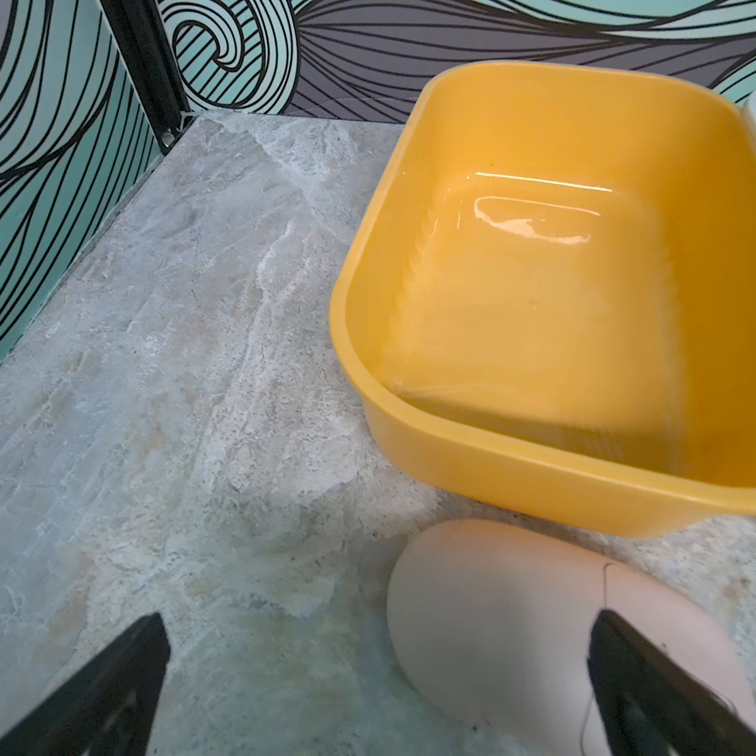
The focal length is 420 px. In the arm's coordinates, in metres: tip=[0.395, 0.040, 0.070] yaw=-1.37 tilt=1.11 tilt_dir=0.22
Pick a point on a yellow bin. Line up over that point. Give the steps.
Yellow bin: at (591, 348)
Where the gripper would land: (382, 658)
Offset right in the picture ≈ 0.105 m
Offset up in the picture ≈ 0.124 m
Picture right, in the arm's axes = (cos(yaw), sin(yaw)) = (cos(-1.37), sin(-1.37)) = (0.199, -0.980)
Picture up, in the arm's axes = (-sin(yaw), cos(yaw)) = (0.980, 0.199)
Move = offset right × picture right + offset up × picture up = 0.105 × (0.199, -0.980) + 0.124 × (0.980, 0.199) = (0.142, -0.078) m
New position = tip + move = (0.395, 0.040) + (0.142, -0.078) = (0.537, -0.038) m
Length of the move = √(0.142² + (-0.078)²) = 0.162 m
Lined up before moving (within 0.02 m)? 0.162 ≥ 0.02, so no
